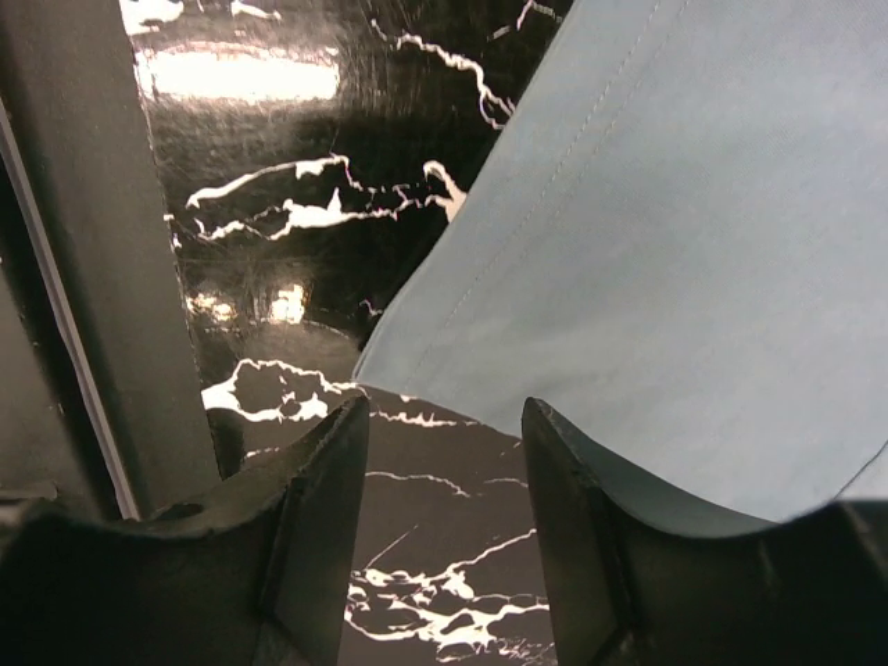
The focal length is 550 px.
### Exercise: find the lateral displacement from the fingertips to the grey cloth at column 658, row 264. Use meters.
0.065 meters to the right

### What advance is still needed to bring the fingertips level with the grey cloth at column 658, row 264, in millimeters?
41 millimeters

